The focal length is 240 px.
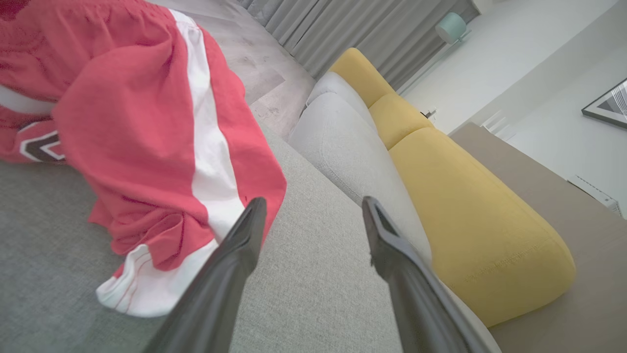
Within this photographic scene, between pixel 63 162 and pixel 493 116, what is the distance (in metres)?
2.14

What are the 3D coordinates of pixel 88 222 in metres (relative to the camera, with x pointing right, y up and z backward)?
(-0.139, -0.021, -0.142)

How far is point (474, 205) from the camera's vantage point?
34.90 inches

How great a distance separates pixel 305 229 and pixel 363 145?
729 mm

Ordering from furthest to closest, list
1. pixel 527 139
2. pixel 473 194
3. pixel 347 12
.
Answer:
pixel 347 12, pixel 527 139, pixel 473 194

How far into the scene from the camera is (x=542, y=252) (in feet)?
2.20

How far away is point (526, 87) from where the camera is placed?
1612 millimetres

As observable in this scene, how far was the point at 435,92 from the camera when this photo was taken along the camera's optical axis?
8.181 feet

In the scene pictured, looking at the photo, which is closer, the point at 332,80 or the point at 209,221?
the point at 209,221

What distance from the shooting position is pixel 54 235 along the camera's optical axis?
0.13 metres

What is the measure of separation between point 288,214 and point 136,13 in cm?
21.3

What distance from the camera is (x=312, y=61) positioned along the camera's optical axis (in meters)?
3.35

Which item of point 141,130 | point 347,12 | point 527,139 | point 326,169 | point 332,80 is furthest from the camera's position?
point 347,12

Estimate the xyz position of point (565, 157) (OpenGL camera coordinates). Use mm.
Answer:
(1440, 175, -1303)

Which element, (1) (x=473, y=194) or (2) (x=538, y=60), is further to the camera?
(2) (x=538, y=60)

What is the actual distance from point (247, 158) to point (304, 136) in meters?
0.69

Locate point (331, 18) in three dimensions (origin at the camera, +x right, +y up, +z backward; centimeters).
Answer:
(23.2, 221.6, -307.9)

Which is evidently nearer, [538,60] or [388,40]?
[538,60]

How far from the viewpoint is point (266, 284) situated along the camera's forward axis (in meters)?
0.20

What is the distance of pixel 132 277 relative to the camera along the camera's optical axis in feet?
0.39

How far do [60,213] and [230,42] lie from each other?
2041 millimetres

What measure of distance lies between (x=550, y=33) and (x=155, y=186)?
265.1 cm

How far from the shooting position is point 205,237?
0.14 metres
